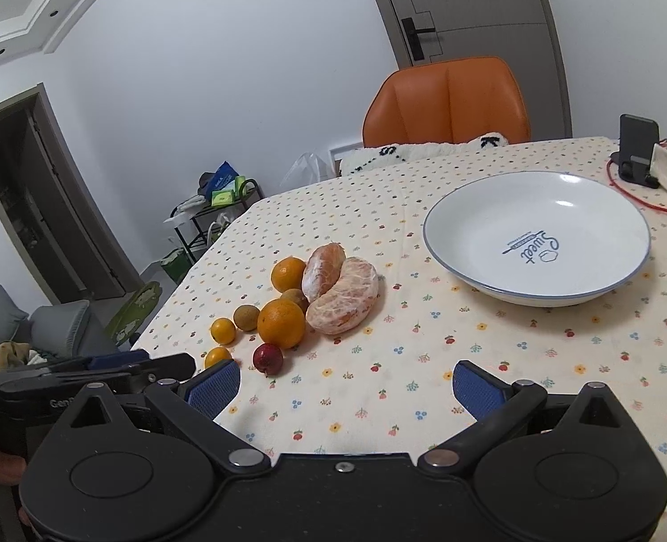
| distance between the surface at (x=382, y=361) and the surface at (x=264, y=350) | 9 centimeters |
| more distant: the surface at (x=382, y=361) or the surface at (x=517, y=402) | the surface at (x=382, y=361) |
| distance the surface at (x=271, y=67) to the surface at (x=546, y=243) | 182 centimeters |
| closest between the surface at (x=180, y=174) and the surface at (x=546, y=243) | the surface at (x=546, y=243) |
